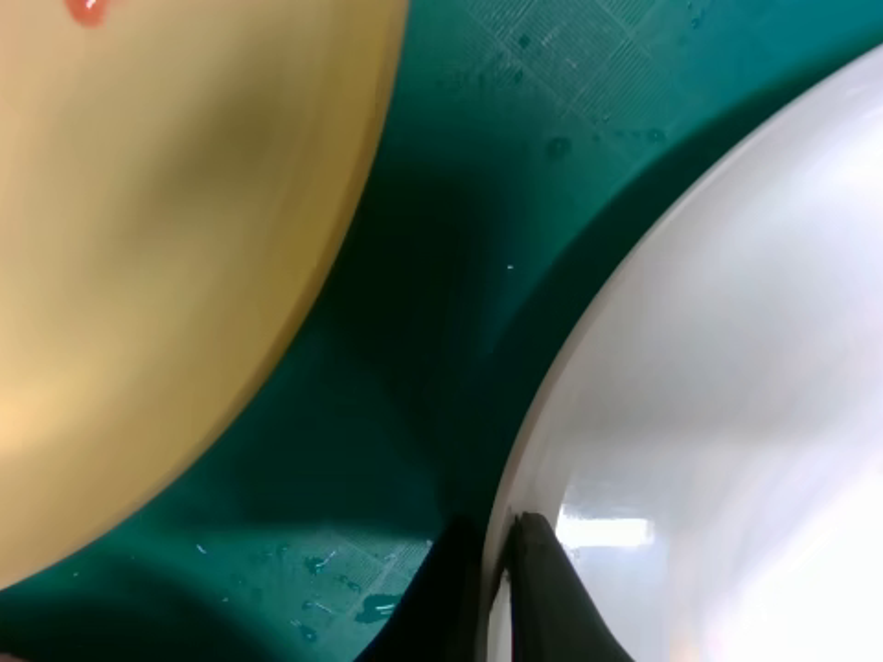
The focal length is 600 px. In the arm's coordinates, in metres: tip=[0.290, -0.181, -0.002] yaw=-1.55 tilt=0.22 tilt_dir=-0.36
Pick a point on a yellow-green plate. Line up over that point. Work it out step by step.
Yellow-green plate: pixel (127, 276)
Where the gripper would land: (488, 525)
Error right in the image ≈ -0.051 m
Error up in the image ≈ 0.042 m
Image right, in the arm's axes = (cos(yaw), sin(yaw)) = (cos(-1.55), sin(-1.55)) = (0.021, -1.000)
Image up, in the arm's axes = (-sin(yaw), cos(yaw)) = (1.000, 0.021)
Move = error right × image right + error up × image up = -0.051 × (0.021, -1.000) + 0.042 × (1.000, 0.021) = (0.041, 0.052) m
Goal = tip + move = (0.290, -0.181) + (0.041, 0.052) = (0.331, -0.129) m
Length of the move = √(0.041² + 0.052²) = 0.066 m
Lined up before the move (within 0.02 m)? 0.066 ≥ 0.02, so no
